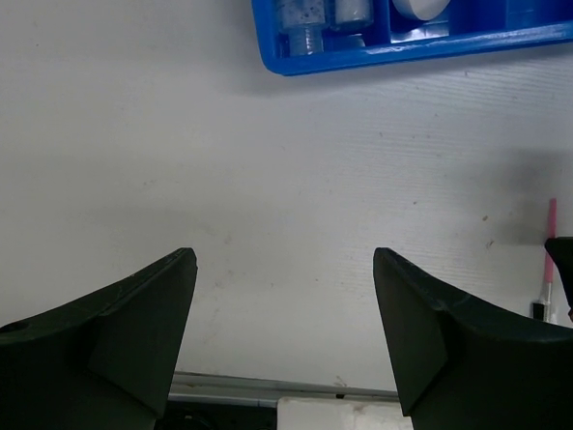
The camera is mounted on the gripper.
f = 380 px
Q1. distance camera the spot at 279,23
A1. 289 mm

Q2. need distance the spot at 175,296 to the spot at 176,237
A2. 262 mm

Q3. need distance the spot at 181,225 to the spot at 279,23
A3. 205 mm

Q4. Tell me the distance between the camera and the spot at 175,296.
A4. 128 mm

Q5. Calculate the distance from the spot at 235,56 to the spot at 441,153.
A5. 205 mm

